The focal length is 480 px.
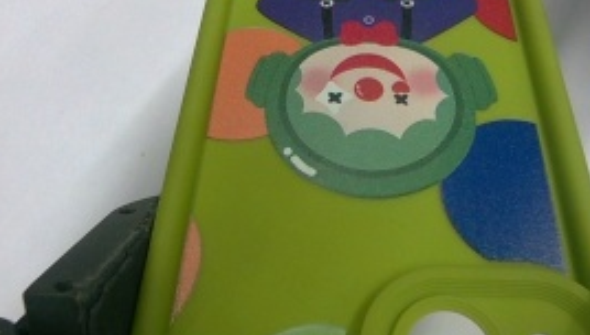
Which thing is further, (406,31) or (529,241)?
(406,31)

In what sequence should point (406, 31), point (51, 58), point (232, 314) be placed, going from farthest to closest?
point (51, 58), point (406, 31), point (232, 314)

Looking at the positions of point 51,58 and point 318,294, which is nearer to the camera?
point 318,294

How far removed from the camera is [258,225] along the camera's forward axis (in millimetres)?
77

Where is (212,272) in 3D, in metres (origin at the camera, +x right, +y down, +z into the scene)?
(-0.013, 0.016, 0.074)

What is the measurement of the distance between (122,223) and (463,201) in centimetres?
5.6

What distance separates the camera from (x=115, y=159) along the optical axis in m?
0.193

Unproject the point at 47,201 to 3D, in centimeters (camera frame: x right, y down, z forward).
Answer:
(-9.4, 1.3, 18.5)

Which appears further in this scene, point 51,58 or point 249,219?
point 51,58

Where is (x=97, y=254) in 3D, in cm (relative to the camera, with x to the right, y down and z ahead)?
(-2.9, 1.3, 7.1)

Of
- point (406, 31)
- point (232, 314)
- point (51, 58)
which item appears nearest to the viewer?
point (232, 314)

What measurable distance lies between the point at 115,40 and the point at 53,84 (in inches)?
1.30

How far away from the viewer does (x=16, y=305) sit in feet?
0.548

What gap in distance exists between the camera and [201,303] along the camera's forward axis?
7.2 cm

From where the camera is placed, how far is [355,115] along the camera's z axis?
85 mm

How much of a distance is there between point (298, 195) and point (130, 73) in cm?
15.8

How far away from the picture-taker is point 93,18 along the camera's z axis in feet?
0.748

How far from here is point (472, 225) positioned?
0.242ft

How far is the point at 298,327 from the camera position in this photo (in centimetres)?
6.9

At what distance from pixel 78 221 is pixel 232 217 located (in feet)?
0.411

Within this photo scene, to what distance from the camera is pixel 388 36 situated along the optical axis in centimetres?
9.3

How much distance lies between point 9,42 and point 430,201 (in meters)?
0.216
